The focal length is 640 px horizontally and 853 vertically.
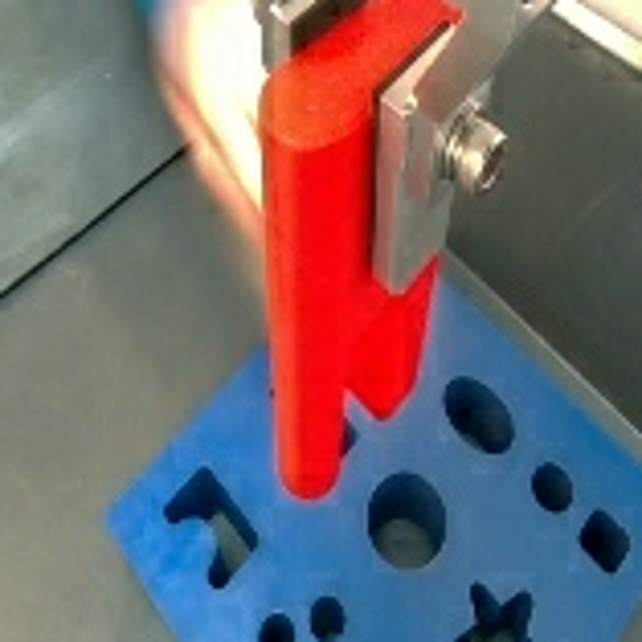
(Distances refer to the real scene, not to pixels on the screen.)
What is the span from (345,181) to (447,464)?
25.9 cm

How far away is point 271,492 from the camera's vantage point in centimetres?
35.4

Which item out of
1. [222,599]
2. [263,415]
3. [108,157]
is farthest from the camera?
[108,157]

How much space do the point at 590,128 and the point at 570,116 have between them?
1.4 cm

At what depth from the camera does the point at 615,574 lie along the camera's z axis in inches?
12.85

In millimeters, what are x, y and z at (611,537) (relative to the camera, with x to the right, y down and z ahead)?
(160, 90, 346)

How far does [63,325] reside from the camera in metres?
0.476

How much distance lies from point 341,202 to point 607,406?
363 millimetres

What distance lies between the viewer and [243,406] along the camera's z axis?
380mm

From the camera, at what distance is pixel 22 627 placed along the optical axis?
0.376m

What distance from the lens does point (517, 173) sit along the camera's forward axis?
425mm

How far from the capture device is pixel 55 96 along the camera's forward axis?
582 millimetres

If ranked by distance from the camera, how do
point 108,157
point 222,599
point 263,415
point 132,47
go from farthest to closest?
point 132,47 > point 108,157 > point 263,415 > point 222,599

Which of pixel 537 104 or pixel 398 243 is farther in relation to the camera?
pixel 537 104

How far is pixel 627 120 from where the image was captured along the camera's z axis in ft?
1.184

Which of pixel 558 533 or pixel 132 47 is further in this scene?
pixel 132 47

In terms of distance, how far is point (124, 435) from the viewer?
0.430 meters

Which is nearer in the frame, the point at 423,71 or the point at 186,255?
the point at 423,71

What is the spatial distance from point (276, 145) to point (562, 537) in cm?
28.1

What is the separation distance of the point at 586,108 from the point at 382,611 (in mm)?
247

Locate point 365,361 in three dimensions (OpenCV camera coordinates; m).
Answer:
(0.013, 0.009, 0.187)

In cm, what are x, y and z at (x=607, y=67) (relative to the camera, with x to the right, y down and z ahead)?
(16.2, -10.8, 36.0)

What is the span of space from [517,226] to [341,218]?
1.125ft
